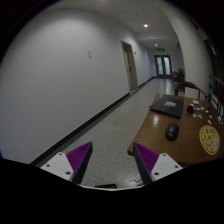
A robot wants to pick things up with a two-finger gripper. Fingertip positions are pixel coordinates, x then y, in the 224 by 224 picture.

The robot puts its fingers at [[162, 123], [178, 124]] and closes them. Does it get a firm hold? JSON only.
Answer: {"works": false, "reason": "misses"}

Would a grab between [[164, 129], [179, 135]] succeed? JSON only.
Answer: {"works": true}

